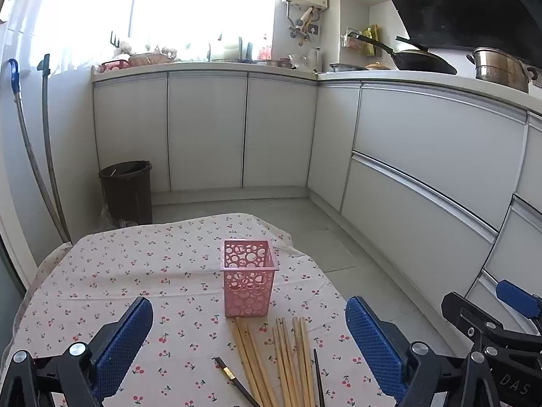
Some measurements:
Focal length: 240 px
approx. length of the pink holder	0.123 m
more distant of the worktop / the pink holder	The worktop
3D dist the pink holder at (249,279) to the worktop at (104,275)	0.302 m
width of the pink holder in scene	0.070 m
